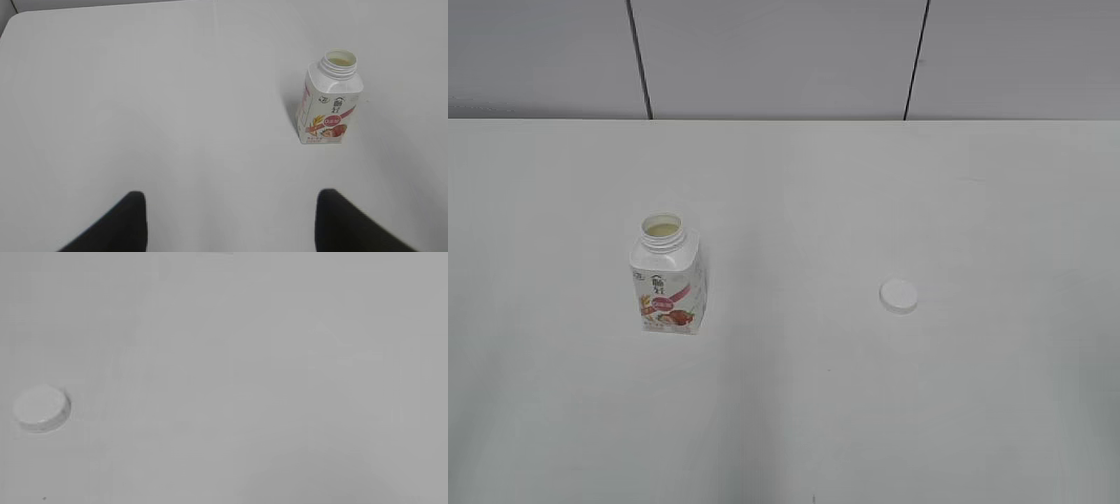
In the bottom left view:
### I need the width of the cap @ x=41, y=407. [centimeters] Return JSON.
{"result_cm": 4}

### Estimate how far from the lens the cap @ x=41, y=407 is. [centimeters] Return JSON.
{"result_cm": 45}

